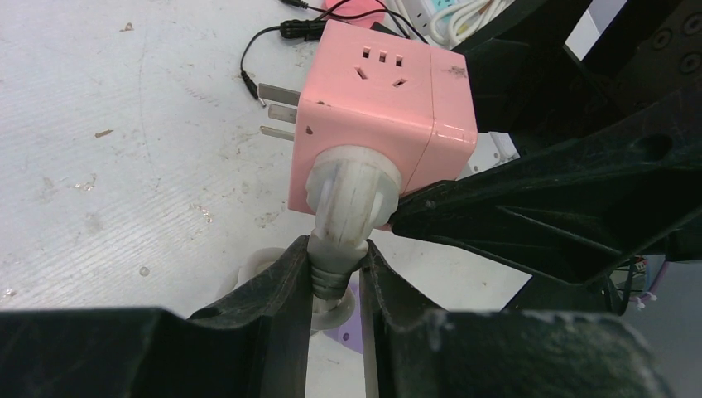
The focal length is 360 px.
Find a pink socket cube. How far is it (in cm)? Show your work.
Location: (386, 101)
Edges: (298, 111), (471, 153)
Size in the image = sqrt((471 - 298)^2 + (153 - 111)^2) = 178 px
Real size ≈ 5.7 cm
Depth = focal length * real size / size in the image = 360 * 5.7 / 178 = 11.5 cm
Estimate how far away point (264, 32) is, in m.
0.34
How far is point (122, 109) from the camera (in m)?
0.28
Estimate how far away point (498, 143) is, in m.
0.41
